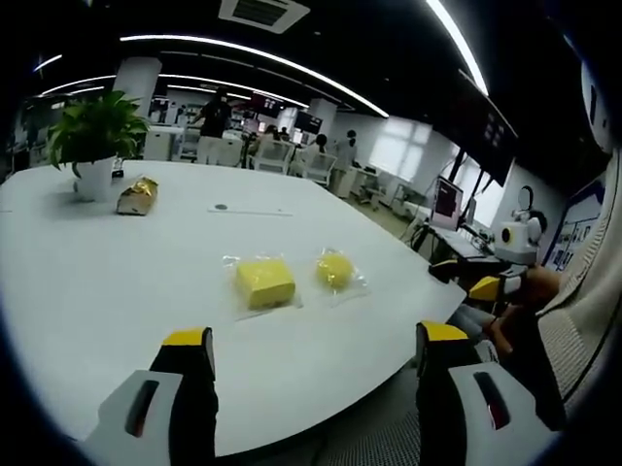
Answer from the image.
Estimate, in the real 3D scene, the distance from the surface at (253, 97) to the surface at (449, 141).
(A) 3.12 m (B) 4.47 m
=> B
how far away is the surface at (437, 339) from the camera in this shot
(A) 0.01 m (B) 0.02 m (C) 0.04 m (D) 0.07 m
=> D
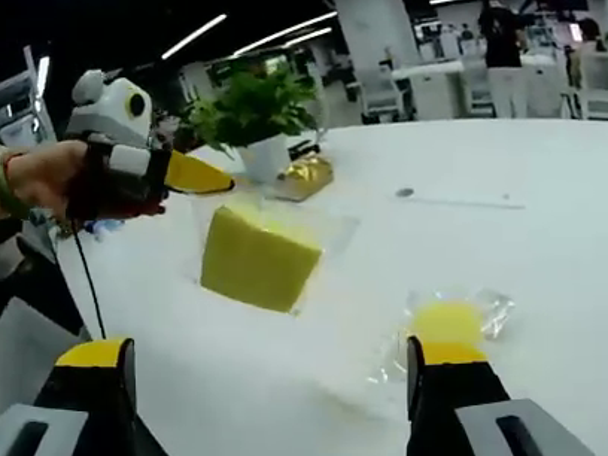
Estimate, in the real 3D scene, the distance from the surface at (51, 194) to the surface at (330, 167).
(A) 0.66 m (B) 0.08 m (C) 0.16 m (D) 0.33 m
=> A
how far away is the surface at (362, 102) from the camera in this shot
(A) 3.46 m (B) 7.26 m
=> A
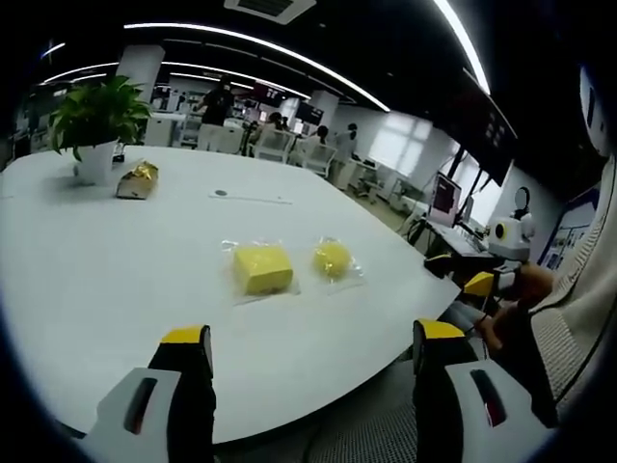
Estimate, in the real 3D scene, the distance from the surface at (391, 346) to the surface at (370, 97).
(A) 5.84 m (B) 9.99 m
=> A
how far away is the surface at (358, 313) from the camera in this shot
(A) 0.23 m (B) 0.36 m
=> B
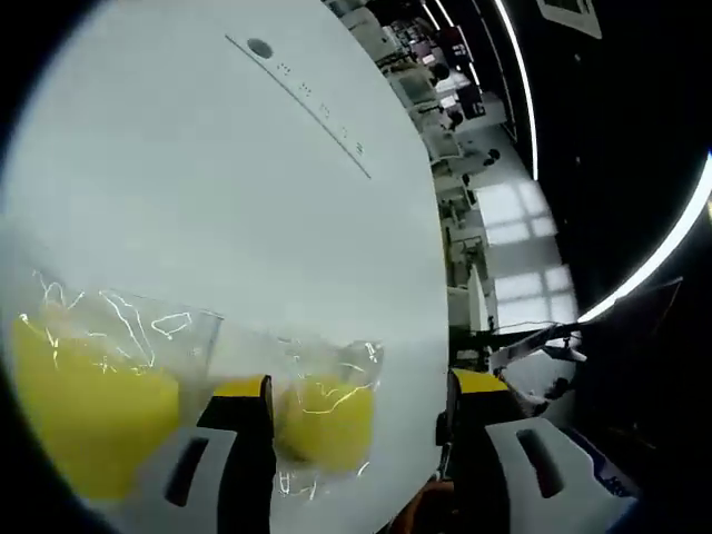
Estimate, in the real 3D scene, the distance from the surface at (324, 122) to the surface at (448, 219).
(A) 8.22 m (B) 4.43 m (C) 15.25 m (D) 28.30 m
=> B
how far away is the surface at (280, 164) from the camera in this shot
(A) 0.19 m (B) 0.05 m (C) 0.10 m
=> A
